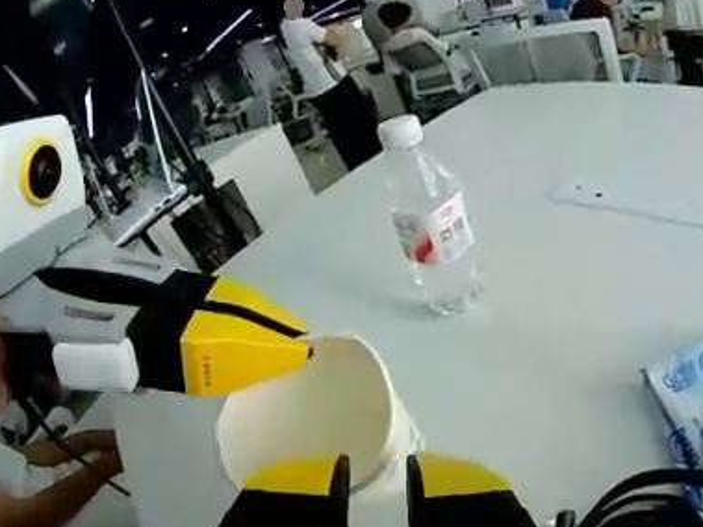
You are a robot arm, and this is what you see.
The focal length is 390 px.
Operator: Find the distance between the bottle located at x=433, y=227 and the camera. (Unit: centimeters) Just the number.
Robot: 31.1
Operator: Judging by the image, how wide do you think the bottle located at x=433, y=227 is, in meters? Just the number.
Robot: 0.062
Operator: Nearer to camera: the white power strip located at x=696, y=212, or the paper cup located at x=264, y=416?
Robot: paper cup
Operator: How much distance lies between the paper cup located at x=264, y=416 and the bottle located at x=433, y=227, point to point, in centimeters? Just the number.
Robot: 21.3
